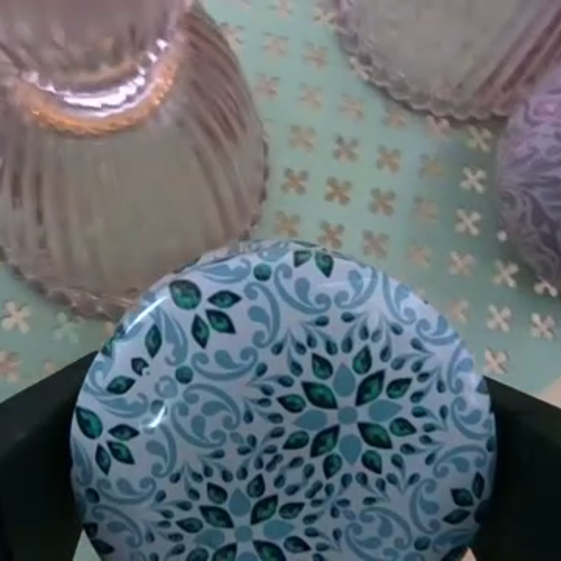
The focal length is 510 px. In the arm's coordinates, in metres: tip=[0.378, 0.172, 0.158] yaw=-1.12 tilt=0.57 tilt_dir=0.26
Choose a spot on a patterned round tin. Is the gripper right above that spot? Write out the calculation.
Patterned round tin: at (284, 409)
Spot straight below the gripper: (264, 373)
Error right in the image ≈ -0.004 m
Error up in the image ≈ -0.007 m
Image right, in the arm's axes = (cos(yaw), sin(yaw)) = (cos(-1.12), sin(-1.12)) = (0.436, -0.900)
Image up, in the arm's axes = (-sin(yaw), cos(yaw)) = (0.900, 0.436)
Move = error right · image right + error up · image up = -0.004 · (0.436, -0.900) + (-0.007) · (0.900, 0.436) = (-0.008, 0.001) m
New position = tip + move = (0.378, 0.172) + (-0.008, 0.001) = (0.370, 0.173) m
Distance to move = √((-0.008)² + 0.001²) = 0.008 m
Lined up (within 0.02 m)? 0.008 < 0.02, so yes
